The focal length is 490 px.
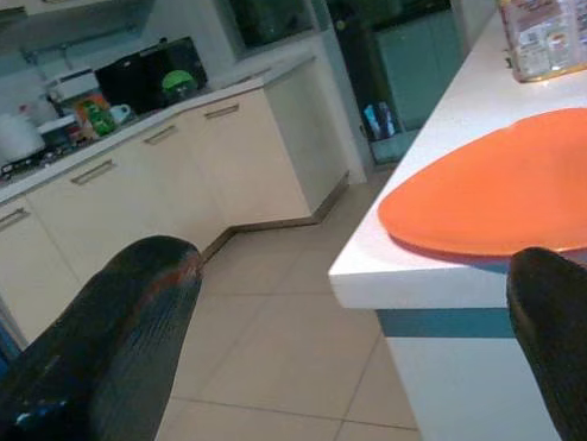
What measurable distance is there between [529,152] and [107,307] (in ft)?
1.375

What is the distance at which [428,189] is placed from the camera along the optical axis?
411 mm

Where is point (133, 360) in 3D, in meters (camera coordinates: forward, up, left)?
(0.070, -0.020, 0.023)

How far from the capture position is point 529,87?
607mm

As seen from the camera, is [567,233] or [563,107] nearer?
[567,233]

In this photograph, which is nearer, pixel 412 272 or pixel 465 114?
pixel 412 272

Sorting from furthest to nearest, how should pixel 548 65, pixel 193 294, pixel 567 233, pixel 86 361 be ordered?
pixel 548 65, pixel 567 233, pixel 193 294, pixel 86 361

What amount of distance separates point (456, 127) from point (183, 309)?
0.540 meters

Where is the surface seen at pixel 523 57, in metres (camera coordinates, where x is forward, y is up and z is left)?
(0.610, 0.212, -0.300)

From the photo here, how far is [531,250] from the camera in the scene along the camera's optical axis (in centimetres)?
9.6

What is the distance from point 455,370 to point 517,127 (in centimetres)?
24.2

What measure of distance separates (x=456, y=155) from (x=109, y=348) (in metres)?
0.440

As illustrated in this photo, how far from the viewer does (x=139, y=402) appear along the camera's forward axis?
0.073 meters

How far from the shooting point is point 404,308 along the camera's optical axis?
1.112 ft

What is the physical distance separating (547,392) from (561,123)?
416mm

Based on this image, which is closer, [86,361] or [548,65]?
[86,361]

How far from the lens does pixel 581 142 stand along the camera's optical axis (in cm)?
39.0

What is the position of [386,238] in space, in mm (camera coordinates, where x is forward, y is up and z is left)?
(381, -14, -75)

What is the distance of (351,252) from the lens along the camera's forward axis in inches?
14.98

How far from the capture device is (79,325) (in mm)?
68

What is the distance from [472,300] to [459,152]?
0.192m

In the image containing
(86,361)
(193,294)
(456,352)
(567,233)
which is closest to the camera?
(86,361)

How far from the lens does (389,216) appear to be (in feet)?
1.261
